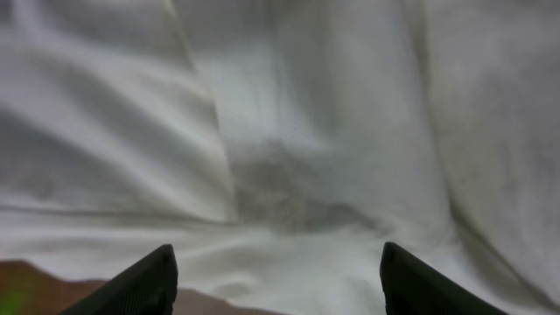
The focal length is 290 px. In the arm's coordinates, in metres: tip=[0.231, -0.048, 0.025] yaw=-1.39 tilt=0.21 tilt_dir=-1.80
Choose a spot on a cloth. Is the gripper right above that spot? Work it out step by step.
Cloth: at (265, 132)
Spot straight below the gripper: (264, 197)
Offset right in the image ≈ 0.002 m
Offset up in the image ≈ 0.031 m
Image right, in the arm's axes = (cos(yaw), sin(yaw)) = (cos(-1.39), sin(-1.39)) = (0.180, -0.984)
Image up, in the arm's axes = (-sin(yaw), cos(yaw)) = (0.984, 0.180)
Move = offset right · image right + offset up · image up = 0.002 · (0.180, -0.984) + 0.031 · (0.984, 0.180) = (0.031, 0.004) m
New position = tip + move = (0.231, -0.048) + (0.031, 0.004) = (0.262, -0.044) m
Length of the move = √(0.031² + 0.004²) = 0.031 m
Lined up (within 0.02 m)? 0.031 ≥ 0.02, so no
